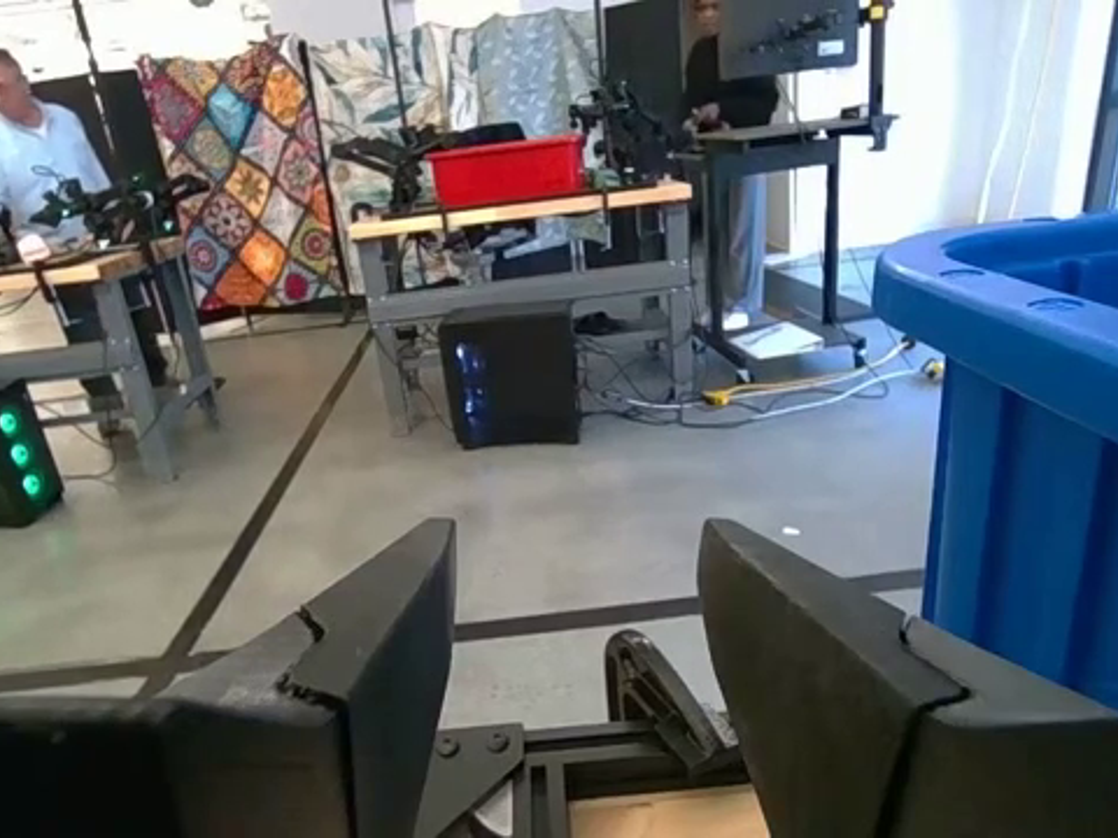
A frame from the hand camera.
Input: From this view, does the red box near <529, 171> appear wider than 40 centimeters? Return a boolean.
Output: false
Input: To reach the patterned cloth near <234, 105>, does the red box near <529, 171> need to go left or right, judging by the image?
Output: left
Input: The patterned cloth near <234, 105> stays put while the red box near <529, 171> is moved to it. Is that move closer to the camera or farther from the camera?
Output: farther
